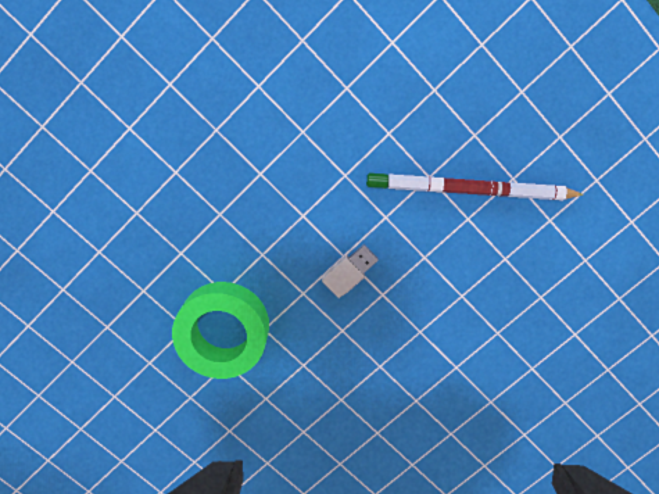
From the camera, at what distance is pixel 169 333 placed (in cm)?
39.7

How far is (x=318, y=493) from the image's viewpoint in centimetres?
42.7

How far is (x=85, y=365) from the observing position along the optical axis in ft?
1.326

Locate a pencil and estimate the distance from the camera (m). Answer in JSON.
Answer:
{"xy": [469, 186], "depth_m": 0.360}

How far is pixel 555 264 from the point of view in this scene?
0.379m

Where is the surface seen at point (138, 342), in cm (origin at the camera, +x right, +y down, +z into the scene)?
(-11.4, 5.7, 39.9)

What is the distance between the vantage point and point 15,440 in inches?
16.54

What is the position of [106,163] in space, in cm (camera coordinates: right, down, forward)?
(-12.1, -4.5, 36.9)

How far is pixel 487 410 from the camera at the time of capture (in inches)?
16.02

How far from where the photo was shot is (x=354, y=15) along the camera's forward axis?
34.4cm

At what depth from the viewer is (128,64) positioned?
0.354 m

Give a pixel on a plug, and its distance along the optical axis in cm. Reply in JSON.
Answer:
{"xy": [348, 271], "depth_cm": 37.6}
